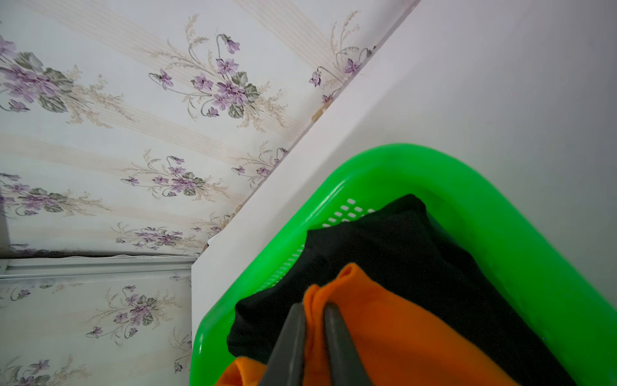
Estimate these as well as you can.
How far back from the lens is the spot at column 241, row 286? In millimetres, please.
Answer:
225
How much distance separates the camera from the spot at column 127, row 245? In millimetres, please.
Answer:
530
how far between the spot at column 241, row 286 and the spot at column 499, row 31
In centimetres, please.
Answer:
31.9
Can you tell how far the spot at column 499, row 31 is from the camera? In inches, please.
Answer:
7.1
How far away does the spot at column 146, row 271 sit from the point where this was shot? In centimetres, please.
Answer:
56.8
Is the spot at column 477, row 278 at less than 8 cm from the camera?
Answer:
No
